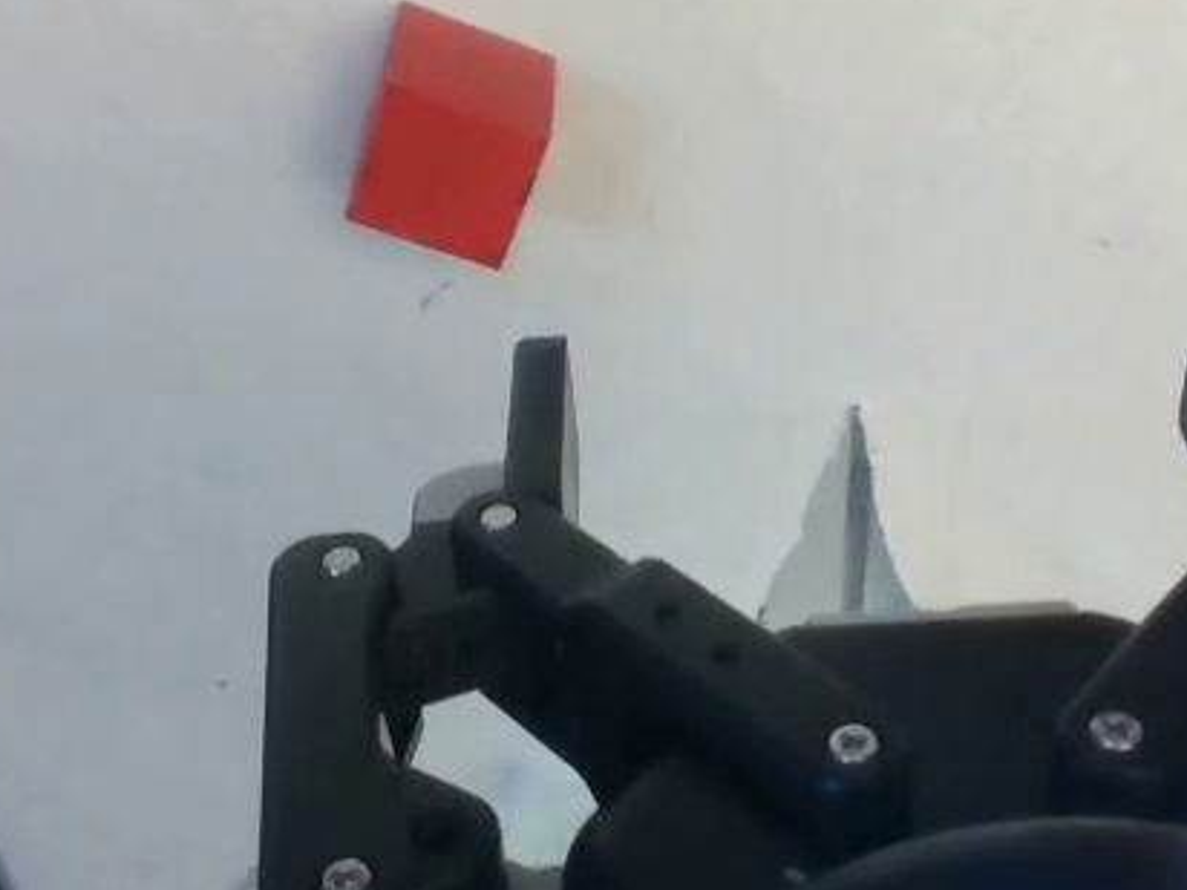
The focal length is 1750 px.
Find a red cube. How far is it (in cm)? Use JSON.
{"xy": [459, 139], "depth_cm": 50.6}
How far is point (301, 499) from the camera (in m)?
0.662
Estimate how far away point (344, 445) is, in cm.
64.4
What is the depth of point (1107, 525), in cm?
67.2
